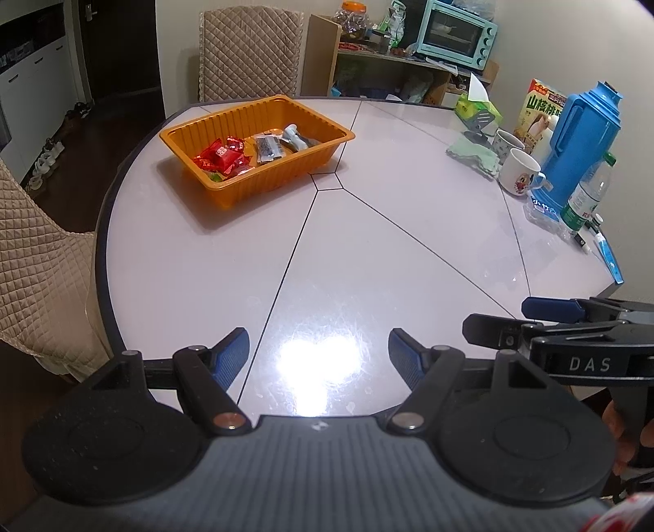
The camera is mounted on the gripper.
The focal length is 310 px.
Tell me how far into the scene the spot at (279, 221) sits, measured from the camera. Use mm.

about 431 mm

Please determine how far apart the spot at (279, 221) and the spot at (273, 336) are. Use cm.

about 17.5 cm

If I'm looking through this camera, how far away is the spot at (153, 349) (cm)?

about 29.0 cm

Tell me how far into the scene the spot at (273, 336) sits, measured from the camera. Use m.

about 0.324 m

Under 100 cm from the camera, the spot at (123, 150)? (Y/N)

N

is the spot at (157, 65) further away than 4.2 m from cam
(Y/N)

N

